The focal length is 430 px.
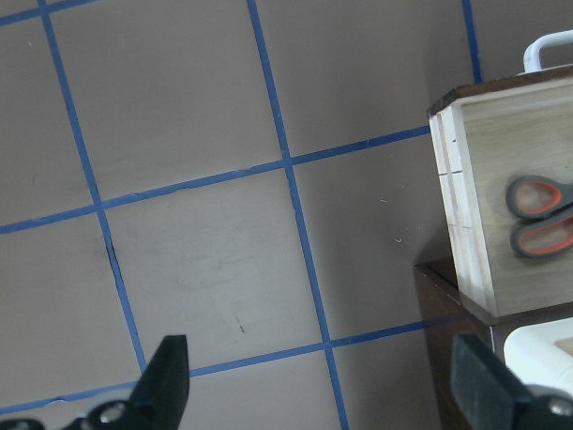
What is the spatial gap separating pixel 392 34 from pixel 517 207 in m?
0.254

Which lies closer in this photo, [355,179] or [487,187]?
[487,187]

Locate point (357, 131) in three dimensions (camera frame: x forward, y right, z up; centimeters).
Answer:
(52.7, 8.6, 10.1)

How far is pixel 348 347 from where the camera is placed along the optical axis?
54.8 centimetres

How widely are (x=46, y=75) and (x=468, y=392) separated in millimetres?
576

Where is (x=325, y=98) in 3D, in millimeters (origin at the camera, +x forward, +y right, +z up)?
(525, 48, 141)

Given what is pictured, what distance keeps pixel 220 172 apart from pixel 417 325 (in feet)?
1.021

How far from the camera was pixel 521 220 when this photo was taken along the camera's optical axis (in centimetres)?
40.8

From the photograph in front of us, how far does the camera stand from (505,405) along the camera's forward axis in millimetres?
112

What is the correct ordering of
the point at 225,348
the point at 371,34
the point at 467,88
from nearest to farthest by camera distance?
the point at 467,88 → the point at 371,34 → the point at 225,348

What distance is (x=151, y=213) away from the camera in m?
0.540

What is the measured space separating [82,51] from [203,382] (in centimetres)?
43.9

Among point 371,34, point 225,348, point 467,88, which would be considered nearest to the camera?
point 467,88

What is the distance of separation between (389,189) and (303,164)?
0.110 m

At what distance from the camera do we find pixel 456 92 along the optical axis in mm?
385

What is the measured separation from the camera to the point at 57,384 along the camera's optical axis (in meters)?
0.561

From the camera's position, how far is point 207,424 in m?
0.560

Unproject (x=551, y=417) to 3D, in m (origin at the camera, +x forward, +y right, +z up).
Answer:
(0.097, 0.060, -0.046)

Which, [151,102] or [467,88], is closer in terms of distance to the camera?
[467,88]

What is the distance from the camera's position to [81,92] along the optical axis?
0.531m

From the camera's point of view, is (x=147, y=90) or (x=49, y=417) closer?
(x=147, y=90)

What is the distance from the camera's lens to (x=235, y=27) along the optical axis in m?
0.521

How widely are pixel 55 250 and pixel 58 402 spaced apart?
20.0 cm
